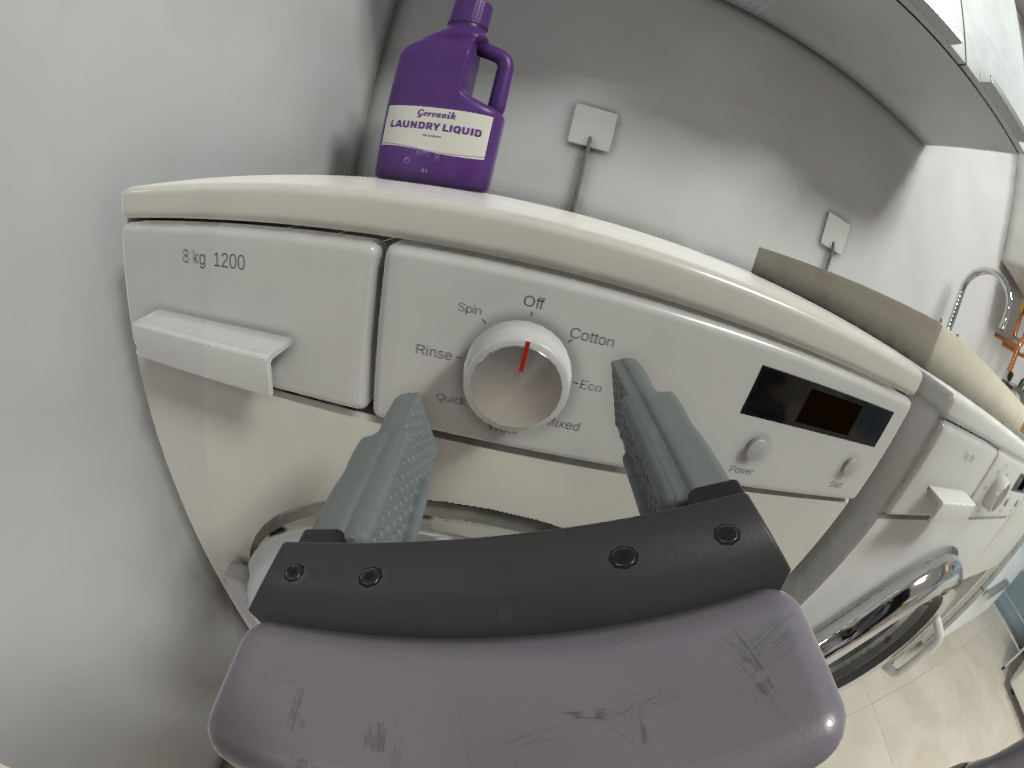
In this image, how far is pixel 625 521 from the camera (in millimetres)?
63

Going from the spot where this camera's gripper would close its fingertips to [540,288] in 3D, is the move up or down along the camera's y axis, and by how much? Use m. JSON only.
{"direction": "up", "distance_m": 0.053}

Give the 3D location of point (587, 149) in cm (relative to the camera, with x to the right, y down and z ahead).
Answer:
(13.6, -42.2, 61.3)

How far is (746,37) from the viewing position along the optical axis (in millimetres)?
471

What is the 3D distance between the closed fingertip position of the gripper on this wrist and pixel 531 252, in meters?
0.071

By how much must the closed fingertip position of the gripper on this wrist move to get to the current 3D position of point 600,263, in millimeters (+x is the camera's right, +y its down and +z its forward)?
(38, -64, 18)

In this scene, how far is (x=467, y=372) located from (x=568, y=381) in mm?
45

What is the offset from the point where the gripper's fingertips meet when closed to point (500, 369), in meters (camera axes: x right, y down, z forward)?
(-0.008, -0.015, 0.019)

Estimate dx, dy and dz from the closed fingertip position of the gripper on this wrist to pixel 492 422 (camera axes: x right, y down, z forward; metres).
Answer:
(-0.012, 0.009, 0.033)

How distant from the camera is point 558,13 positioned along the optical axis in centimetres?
49.8

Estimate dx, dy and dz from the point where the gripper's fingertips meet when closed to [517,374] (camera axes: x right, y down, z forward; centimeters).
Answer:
(0.0, -1.3, 2.0)

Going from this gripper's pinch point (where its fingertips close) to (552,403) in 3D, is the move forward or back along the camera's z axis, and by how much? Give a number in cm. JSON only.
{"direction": "forward", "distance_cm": 2.6}

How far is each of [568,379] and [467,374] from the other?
45 mm

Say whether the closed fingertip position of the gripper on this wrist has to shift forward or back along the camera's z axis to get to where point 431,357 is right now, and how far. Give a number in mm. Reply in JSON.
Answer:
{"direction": "forward", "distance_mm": 41}

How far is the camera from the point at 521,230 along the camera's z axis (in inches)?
6.54

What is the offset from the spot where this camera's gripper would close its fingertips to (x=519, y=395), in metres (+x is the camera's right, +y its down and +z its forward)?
(0.001, -0.004, 0.025)

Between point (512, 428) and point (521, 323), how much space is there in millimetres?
50

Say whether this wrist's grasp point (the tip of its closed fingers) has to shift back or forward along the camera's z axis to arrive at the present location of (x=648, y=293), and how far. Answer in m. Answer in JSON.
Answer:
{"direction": "forward", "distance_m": 0.025}

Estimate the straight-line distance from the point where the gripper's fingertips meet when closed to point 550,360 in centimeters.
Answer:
2.9

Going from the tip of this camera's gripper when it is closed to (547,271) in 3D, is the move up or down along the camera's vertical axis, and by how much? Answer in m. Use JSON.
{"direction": "up", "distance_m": 0.062}
